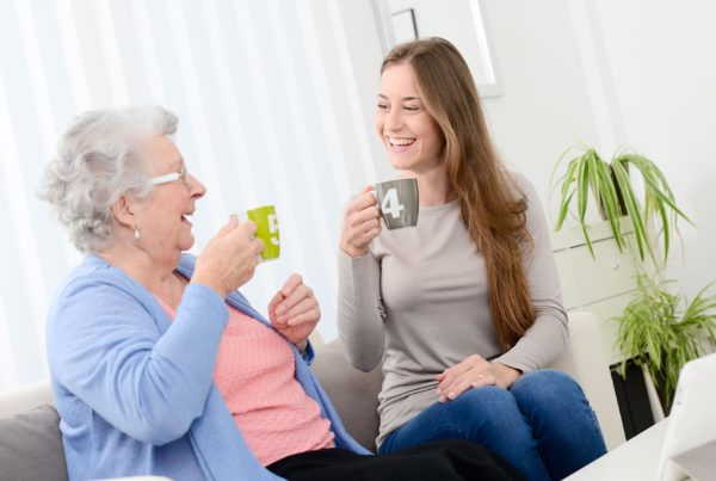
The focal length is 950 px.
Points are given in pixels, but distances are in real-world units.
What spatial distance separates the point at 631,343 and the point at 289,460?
94.3 inches

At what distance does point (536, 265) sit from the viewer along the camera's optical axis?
87.0 inches

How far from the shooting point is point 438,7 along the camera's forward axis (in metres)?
4.22

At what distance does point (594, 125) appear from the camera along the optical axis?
15.5 feet

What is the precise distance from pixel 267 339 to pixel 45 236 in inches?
39.5

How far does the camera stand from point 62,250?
258cm

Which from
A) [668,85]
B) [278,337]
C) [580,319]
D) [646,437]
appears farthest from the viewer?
[668,85]

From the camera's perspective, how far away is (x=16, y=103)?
8.39 ft

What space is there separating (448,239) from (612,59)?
277 cm

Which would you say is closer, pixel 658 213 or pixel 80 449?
pixel 80 449

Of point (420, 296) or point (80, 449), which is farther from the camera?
point (420, 296)

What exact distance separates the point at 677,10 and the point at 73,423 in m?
3.60

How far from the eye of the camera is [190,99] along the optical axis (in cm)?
308

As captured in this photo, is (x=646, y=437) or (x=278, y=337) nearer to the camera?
(x=646, y=437)

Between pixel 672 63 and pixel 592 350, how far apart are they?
252 centimetres

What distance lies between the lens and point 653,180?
12.9 ft

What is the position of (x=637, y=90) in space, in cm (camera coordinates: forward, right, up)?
(451, 133, 71)

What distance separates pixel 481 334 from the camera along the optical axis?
2146 millimetres

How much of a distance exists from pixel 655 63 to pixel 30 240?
3056 millimetres

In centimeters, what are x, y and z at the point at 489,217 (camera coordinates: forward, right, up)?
(217, 30, 5)

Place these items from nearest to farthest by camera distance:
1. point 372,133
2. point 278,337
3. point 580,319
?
point 278,337 → point 580,319 → point 372,133

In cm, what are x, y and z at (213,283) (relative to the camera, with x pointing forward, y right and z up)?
(157, -24, -7)

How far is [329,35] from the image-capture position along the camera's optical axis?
143 inches
